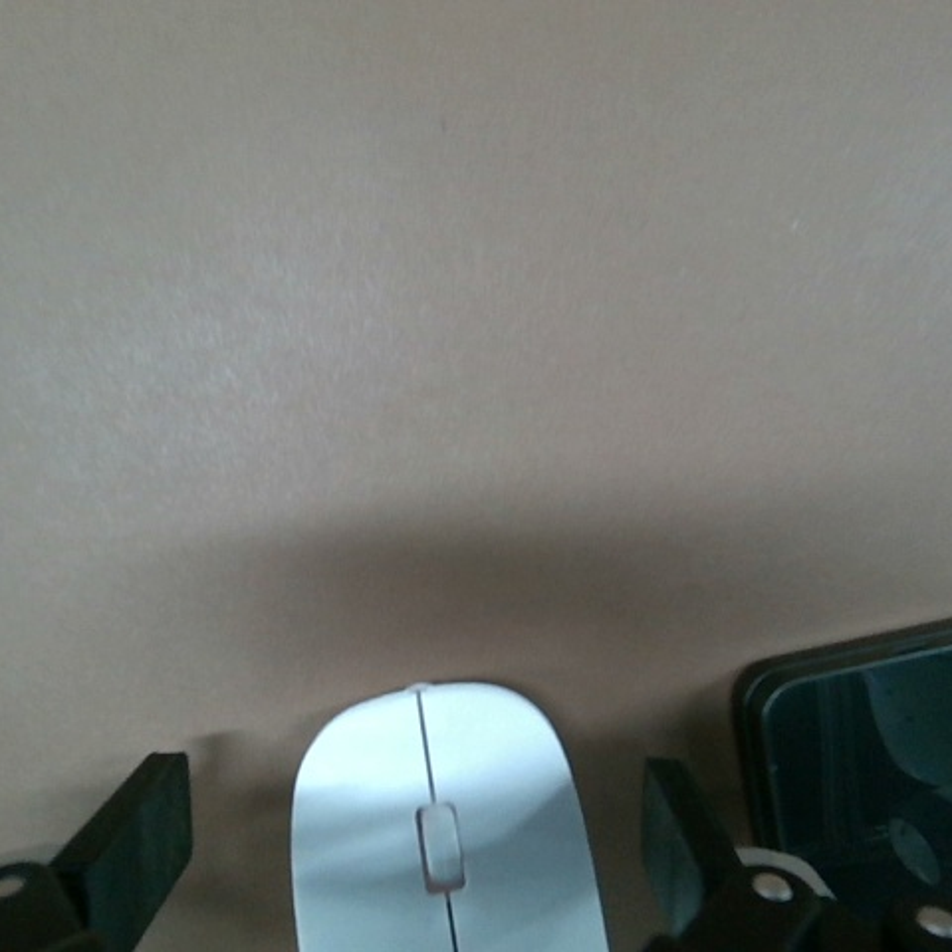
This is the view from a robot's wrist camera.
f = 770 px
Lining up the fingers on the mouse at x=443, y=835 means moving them 6 millimeters right and 7 millimeters down.
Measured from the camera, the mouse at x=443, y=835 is 153 millimeters away.
